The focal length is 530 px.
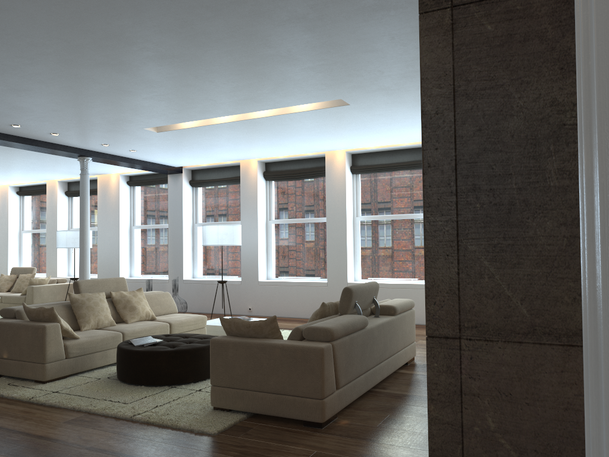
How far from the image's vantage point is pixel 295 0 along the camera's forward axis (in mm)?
3617

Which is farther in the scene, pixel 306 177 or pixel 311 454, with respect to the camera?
pixel 306 177

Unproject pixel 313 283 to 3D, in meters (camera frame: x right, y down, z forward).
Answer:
(0.16, 1.00, 9.61)

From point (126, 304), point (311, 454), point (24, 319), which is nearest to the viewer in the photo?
point (311, 454)

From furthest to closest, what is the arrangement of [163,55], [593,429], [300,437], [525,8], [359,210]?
[359,210], [163,55], [300,437], [525,8], [593,429]

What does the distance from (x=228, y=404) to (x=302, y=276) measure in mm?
6010

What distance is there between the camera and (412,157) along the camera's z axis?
9.14m

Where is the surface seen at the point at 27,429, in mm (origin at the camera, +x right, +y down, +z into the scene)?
(-2034, 1471, 3866)

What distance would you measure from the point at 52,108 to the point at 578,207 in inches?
247

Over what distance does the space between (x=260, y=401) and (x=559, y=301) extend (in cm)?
295

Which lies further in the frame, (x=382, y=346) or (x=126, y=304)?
(x=126, y=304)

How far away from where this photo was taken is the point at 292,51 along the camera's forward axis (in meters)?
4.56

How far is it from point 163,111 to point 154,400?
3.55 m

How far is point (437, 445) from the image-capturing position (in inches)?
62.9

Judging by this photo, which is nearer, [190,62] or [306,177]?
[190,62]

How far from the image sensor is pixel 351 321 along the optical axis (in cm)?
437

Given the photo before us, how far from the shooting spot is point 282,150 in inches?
361

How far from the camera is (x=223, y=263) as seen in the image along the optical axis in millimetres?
10912

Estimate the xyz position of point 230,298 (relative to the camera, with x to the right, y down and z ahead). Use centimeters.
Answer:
(-146, 138, 1041)

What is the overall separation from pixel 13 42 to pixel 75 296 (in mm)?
2971

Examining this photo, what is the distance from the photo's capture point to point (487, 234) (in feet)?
5.08

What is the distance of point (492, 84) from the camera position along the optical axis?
1.56 m

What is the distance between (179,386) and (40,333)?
4.88 feet
